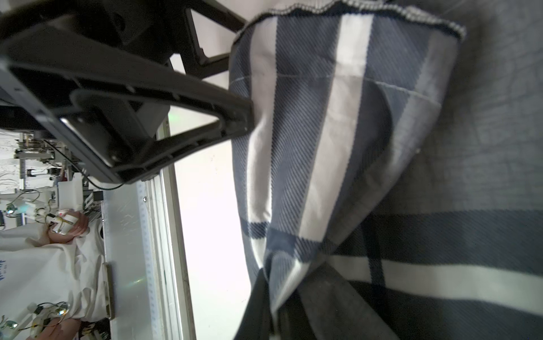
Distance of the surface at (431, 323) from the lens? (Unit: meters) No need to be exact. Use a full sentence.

Measured from the camera, the surface at (431, 323) is 0.09 meters away.

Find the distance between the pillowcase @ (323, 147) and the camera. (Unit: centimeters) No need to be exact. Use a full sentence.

In this image, the depth of the pillowcase @ (323, 147) is roughly 7 centimeters.

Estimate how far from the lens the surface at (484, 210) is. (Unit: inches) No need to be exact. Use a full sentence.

Relative to the camera, the surface at (484, 210) sits at a depth of 3 inches.

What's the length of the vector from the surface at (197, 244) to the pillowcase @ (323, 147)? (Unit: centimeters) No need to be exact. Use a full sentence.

In the real scene, the surface at (197, 244) and the pillowcase @ (323, 147) are separated by 23 centimeters, point to point.

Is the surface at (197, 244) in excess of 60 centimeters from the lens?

no

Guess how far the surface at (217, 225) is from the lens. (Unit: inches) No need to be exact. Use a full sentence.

The camera sees the surface at (217, 225) at a depth of 8 inches.

